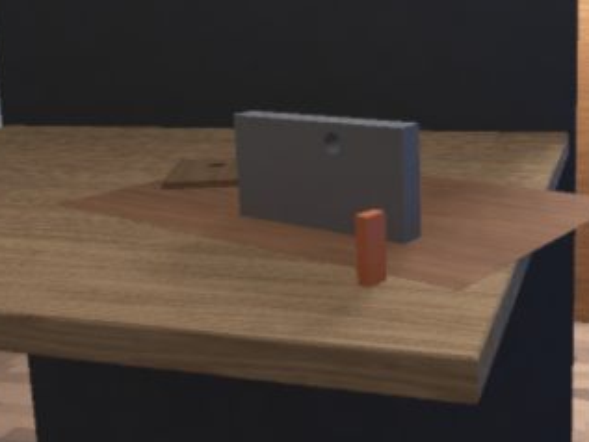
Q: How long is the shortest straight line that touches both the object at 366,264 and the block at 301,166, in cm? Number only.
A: 8.8
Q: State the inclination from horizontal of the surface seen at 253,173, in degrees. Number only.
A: 90
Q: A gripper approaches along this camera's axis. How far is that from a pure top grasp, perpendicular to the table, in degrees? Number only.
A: 75
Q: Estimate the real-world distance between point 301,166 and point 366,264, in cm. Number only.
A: 18.4
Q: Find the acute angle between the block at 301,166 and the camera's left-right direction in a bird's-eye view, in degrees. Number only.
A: 41
